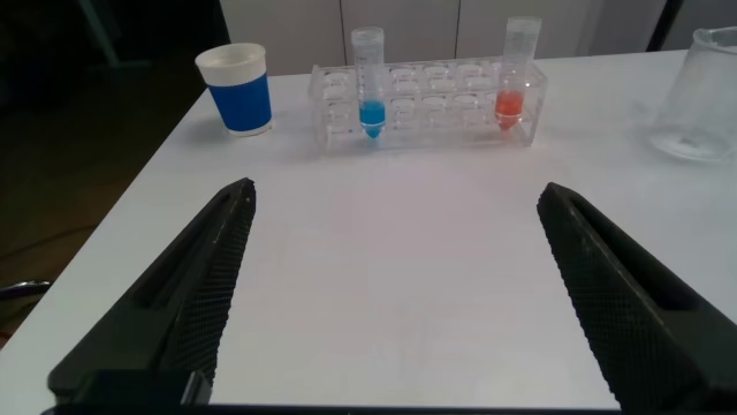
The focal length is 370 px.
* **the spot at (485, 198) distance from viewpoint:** 0.35 m
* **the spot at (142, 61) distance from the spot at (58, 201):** 1.77 m
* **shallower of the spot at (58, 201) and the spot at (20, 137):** the spot at (58, 201)
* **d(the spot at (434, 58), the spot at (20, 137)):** 2.45 m
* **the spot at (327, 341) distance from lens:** 0.25 m
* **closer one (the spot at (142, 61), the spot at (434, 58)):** the spot at (434, 58)
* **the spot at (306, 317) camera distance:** 0.26 m
